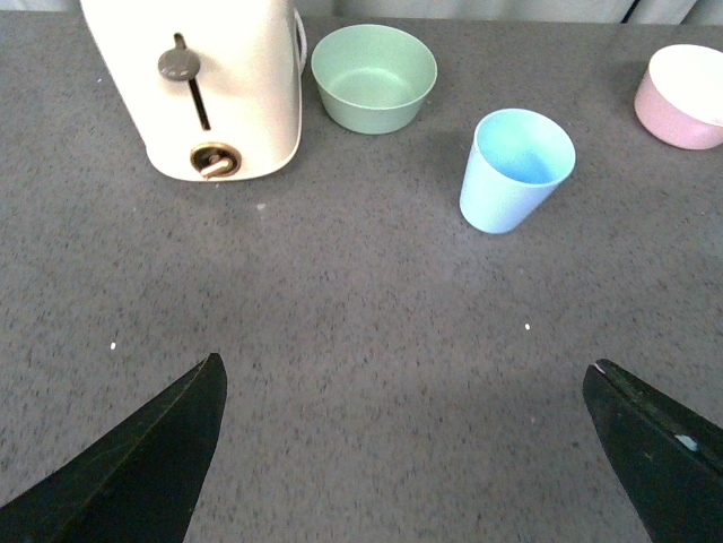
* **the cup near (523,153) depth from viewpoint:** 37 centimetres
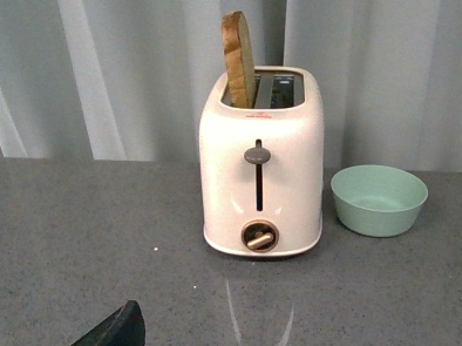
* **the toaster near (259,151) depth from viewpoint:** 43 centimetres
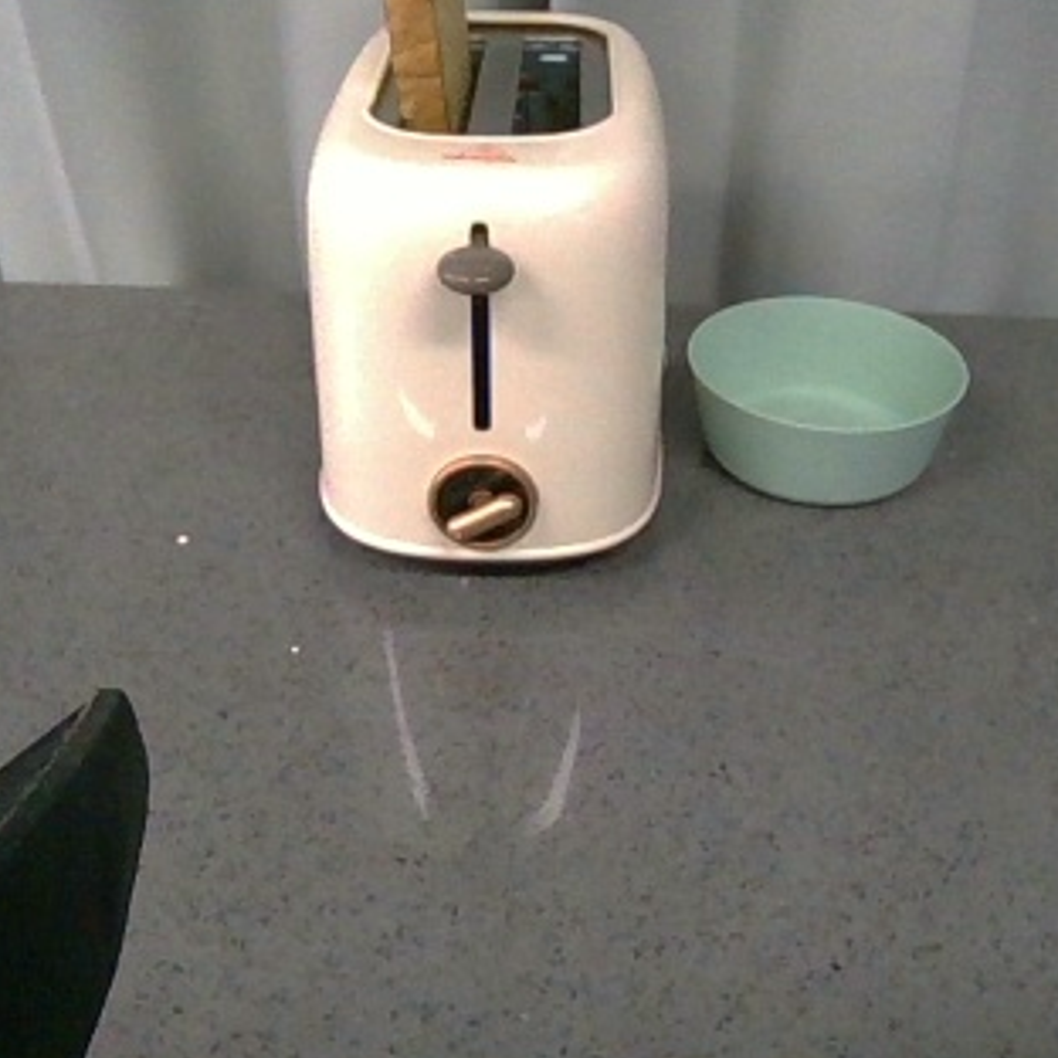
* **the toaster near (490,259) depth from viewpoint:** 43 centimetres
